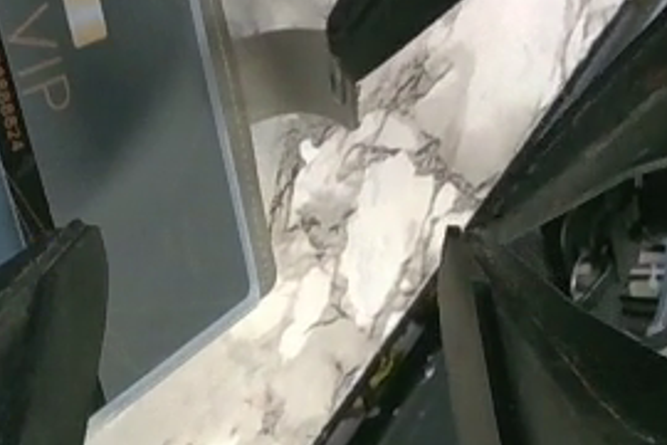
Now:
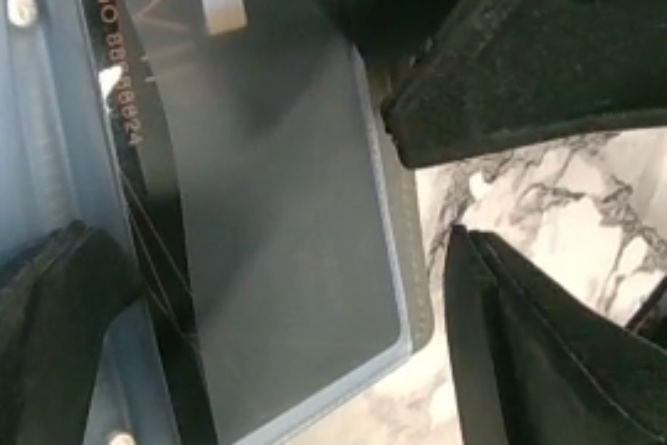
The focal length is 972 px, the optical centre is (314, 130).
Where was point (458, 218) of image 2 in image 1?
[292, 180]
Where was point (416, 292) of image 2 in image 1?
[259, 247]
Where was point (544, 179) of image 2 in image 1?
[364, 139]
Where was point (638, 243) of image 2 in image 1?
[448, 188]
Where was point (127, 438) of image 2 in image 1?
hidden
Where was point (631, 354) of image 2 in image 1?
on the gripper
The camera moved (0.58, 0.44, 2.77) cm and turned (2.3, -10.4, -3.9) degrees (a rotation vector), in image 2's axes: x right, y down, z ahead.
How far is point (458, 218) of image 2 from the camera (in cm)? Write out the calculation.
In image 1: (292, 180)
Lens distortion: small
Without the rotation = (292, 180) rotated by (-2.3, 10.4, 3.9) degrees = (465, 225)
Shift in x = 465 - 458 = 7 px, too small to triangulate
Depth by eye ≈ 22.5 cm
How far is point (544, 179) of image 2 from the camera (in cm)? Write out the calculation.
In image 1: (364, 139)
Lens distortion: small
Without the rotation = (364, 139) rotated by (-2.3, 10.4, 3.9) degrees = (543, 188)
Shift in y = 188 - 179 = 9 px, too small to triangulate
Depth by eye ≈ 24.9 cm
